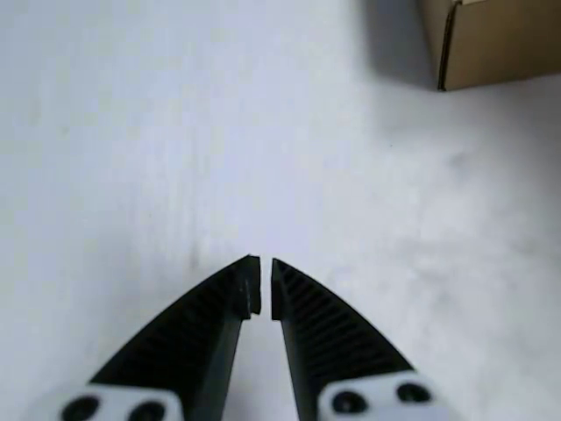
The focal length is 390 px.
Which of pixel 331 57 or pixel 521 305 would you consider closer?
pixel 521 305

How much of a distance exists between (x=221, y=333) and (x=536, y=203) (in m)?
0.133

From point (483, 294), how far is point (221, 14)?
218 mm

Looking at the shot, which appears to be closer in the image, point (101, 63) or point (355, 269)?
point (355, 269)

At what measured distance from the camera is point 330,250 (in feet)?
0.561

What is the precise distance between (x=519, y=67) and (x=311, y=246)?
0.391 feet

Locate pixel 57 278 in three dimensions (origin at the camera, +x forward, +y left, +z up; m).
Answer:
(0.204, 0.115, -0.034)

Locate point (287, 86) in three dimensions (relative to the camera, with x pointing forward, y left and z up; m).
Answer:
(0.213, -0.004, 0.067)

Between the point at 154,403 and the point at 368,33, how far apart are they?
0.668 ft

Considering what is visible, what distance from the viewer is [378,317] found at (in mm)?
155

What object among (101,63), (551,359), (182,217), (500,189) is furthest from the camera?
(101,63)

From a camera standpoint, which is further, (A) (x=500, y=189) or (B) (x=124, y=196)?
(B) (x=124, y=196)

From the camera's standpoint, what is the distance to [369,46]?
209mm

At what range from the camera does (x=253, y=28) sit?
0.239 m

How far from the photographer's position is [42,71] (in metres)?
0.279

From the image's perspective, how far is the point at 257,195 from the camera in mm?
192

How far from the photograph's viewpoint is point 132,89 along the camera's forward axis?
24.6cm

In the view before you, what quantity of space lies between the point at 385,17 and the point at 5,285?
249mm

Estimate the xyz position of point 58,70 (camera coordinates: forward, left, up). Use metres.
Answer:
(0.274, 0.154, 0.097)

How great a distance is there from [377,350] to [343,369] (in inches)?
0.40

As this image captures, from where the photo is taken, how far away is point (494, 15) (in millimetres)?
146

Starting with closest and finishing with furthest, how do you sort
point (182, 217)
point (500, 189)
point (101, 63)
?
point (500, 189) → point (182, 217) → point (101, 63)

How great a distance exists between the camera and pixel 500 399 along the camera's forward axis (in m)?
0.134
